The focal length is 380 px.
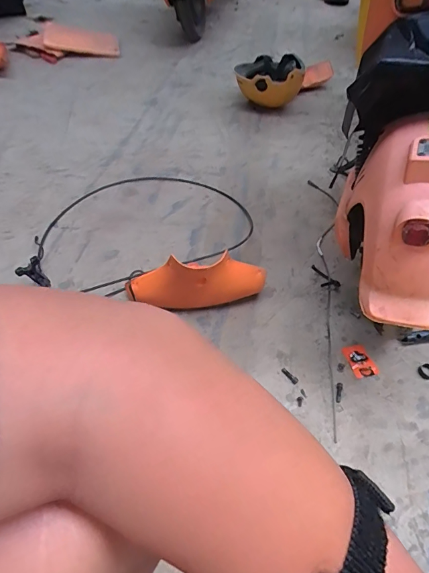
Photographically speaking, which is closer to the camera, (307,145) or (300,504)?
(300,504)

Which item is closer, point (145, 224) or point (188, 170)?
point (145, 224)

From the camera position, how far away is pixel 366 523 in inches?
6.35

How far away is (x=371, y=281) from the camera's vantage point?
0.598 m

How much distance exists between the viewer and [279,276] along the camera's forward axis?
35.84 inches

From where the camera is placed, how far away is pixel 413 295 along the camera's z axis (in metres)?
0.564

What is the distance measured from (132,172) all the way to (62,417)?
1.117 metres

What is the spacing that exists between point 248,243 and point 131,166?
0.485m

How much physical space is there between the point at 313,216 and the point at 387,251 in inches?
21.39

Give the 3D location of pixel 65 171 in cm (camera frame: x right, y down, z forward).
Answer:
(-43.8, -33.7, 112.2)

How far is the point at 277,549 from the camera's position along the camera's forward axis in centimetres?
14.2

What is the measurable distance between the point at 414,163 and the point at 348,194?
8.74 inches

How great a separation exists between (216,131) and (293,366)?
947mm

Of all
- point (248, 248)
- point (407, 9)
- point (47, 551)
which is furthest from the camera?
point (248, 248)

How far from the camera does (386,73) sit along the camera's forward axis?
1.862 feet

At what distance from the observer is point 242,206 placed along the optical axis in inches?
42.32

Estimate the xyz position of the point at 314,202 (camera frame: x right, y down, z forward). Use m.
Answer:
(0.294, -0.245, 1.120)

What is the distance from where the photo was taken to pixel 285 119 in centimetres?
150.1

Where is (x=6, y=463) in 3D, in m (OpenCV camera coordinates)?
(-0.065, 0.056, 0.120)

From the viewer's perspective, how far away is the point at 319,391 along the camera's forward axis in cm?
72.2

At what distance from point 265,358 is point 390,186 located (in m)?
0.384

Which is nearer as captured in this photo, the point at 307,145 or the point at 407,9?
the point at 407,9

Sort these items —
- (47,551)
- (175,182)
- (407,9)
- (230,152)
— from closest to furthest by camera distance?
(47,551) → (407,9) → (175,182) → (230,152)
